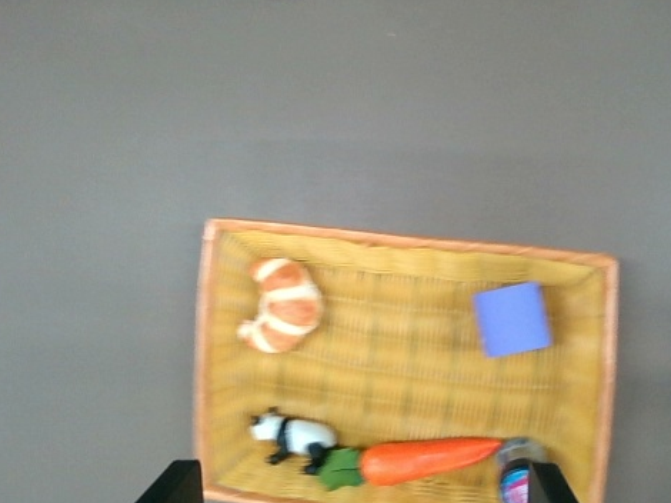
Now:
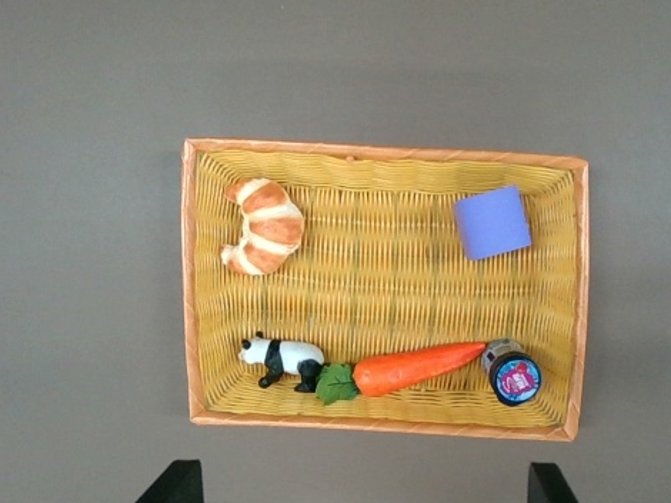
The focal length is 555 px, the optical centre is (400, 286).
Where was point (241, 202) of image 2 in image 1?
[261, 280]
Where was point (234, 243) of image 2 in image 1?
[252, 319]
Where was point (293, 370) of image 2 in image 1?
[301, 451]
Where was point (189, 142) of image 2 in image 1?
[212, 222]
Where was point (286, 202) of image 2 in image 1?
[303, 283]
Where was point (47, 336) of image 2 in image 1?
[79, 393]
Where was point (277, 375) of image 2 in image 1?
[286, 454]
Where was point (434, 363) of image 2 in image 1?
[445, 458]
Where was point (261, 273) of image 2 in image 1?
[276, 351]
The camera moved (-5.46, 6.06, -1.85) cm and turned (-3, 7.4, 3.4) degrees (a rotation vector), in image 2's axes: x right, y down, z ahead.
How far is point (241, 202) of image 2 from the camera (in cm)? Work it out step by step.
Same point in image 1: (261, 280)
Lens distortion: small
Corrected for the turn = (261, 280) rotated by (3, -7.4, -3.4) degrees = (181, 261)
Parallax in x = 181 - 241 = -60 px
Pixels from centre = 181 - 400 = -219 px
Depth = (focal length × move right - pixels from centre × move ahead) / parallax = (555 × (-5.46) - (-219) × (-1.85)) / (-60) = (-3030.3 - 405.15) / (-60) = -3435.45 / (-60) = 57.3 cm
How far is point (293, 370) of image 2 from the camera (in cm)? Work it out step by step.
Same point in image 1: (301, 451)
Lens distortion: small
Corrected for the turn = (301, 451) rotated by (3, -7.4, -3.4) degrees = (236, 432)
Parallax in y = 432 - 370 = 62 px
Pixels from centre = 432 - 286 = 146 px
Depth = (focal length × move down - pixels from centre × move ahead) / parallax = (555 × 6.06 - 146 × (-1.85)) / 62 = (3363.3 - (-270.1)) / 62 = 3633.4 / 62 = 58.6 cm
